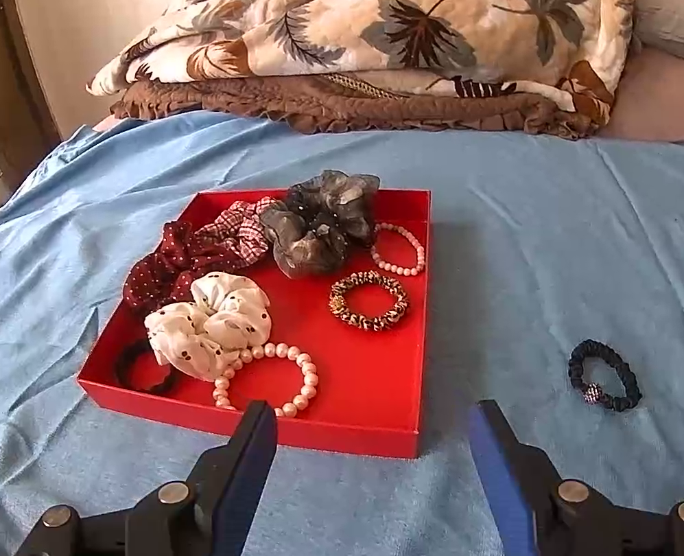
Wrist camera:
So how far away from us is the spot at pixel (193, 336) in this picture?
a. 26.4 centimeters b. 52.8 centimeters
a
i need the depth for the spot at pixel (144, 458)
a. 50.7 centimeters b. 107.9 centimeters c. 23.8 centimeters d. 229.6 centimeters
c
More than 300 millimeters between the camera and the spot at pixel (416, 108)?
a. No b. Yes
b
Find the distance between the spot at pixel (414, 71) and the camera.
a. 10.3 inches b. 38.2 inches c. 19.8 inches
c
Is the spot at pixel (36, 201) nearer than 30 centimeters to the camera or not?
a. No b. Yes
a
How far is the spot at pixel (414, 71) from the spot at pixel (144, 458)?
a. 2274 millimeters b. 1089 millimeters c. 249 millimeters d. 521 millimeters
d
